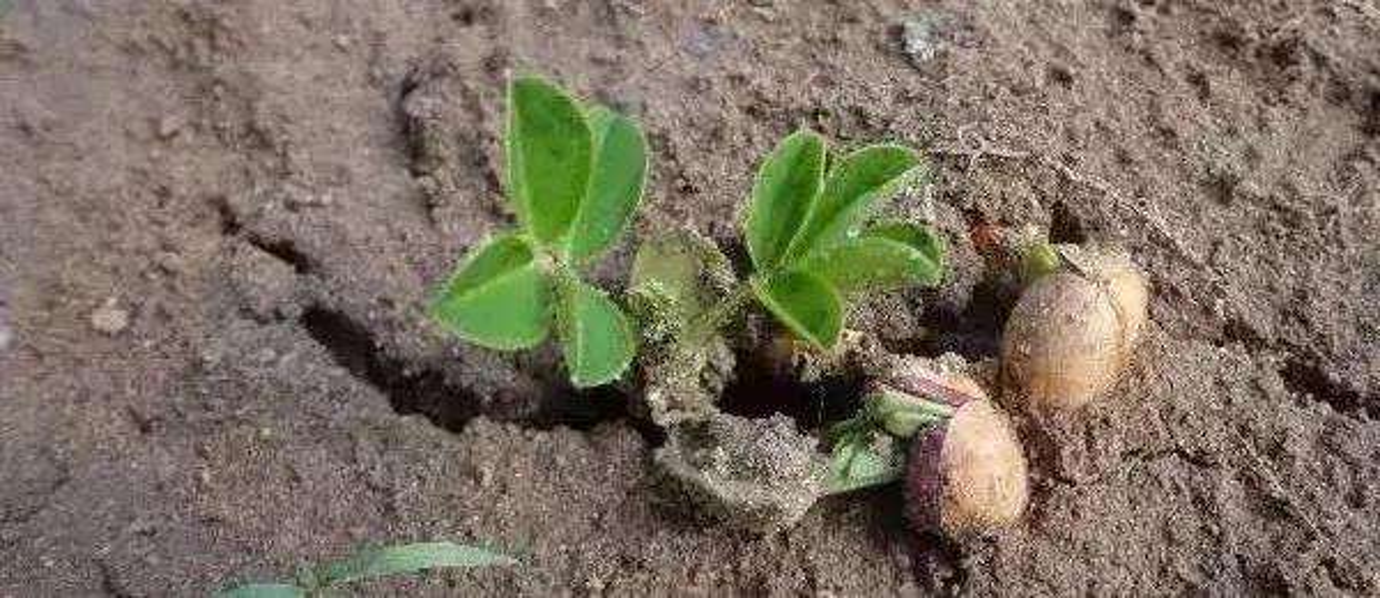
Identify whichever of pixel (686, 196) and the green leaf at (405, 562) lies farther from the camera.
Pixel (686, 196)
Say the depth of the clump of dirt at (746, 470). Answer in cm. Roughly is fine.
27 cm
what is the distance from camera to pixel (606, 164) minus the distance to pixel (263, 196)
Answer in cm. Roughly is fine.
-5 cm
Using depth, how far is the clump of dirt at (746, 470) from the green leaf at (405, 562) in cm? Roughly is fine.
4 cm
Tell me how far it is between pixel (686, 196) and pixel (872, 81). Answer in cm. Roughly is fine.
3 cm
